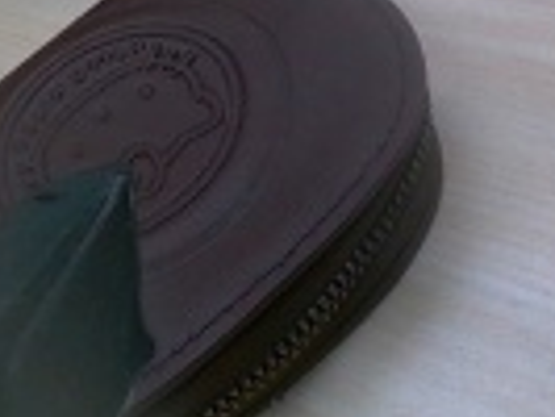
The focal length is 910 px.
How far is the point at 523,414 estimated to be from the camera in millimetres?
143

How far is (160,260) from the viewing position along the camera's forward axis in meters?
0.150

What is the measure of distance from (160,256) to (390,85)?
4.7 centimetres

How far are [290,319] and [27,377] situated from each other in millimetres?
79

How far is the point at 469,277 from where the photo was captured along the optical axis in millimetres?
158

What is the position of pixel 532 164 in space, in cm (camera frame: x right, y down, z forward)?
(4.7, -0.8, 16.5)

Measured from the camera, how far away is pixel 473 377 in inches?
5.87

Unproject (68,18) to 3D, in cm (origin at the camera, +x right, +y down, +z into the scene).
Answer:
(-5.1, -4.8, 23.0)

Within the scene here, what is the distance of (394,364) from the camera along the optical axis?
0.509 feet

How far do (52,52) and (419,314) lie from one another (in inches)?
3.47

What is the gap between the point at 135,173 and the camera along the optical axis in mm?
160

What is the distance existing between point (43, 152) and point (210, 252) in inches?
1.66

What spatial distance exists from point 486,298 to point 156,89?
70mm

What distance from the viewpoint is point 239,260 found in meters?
0.145

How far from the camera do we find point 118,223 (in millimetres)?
94

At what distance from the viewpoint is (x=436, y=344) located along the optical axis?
154mm

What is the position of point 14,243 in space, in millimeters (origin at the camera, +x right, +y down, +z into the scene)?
(-23, 3, 84)
